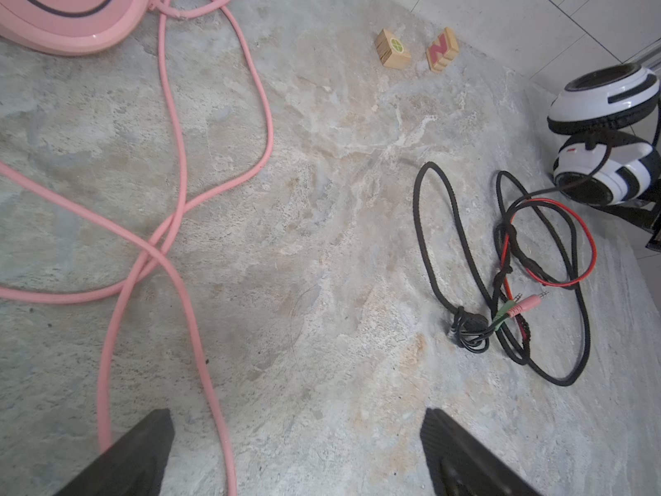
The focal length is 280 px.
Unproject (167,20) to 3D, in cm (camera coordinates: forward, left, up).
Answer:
(19.2, 11.6, 15.0)

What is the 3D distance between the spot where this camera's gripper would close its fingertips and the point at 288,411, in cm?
7.1

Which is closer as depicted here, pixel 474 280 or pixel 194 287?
pixel 194 287

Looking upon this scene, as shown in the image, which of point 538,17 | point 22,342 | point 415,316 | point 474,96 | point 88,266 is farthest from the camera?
point 538,17

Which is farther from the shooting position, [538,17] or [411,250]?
[538,17]

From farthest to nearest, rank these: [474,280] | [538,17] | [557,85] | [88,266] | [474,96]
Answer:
[557,85] > [538,17] > [474,96] > [474,280] > [88,266]

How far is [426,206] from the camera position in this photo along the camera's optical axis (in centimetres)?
28.0

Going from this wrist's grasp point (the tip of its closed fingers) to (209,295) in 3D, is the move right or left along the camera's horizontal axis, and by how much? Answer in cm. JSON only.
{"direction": "left", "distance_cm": 5.7}

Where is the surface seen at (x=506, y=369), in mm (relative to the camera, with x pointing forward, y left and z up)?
(266, -157, -103)

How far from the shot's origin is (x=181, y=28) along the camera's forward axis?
19.5 cm

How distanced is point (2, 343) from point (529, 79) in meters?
0.721

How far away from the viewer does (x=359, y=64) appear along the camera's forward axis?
295 millimetres

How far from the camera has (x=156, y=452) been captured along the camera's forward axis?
0.078 meters

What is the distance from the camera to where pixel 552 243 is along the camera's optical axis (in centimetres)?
39.3

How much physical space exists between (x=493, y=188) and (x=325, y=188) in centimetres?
24.2

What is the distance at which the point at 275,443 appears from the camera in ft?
0.470

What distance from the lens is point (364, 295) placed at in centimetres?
20.7

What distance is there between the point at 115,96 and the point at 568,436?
0.452 m

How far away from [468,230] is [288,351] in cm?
22.9

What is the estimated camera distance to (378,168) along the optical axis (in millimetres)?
260

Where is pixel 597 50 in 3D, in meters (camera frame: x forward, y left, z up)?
(0.574, -0.466, 0.324)

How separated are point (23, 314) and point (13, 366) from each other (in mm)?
20

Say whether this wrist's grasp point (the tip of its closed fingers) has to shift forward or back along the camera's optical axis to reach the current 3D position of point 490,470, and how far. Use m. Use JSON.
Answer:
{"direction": "back", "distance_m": 0.029}

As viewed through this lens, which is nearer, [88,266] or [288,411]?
[88,266]

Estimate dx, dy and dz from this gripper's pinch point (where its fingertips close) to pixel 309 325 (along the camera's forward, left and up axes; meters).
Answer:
(0.085, 0.002, 0.009)

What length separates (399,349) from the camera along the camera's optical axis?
0.209 meters

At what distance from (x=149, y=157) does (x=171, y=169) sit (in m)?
0.013
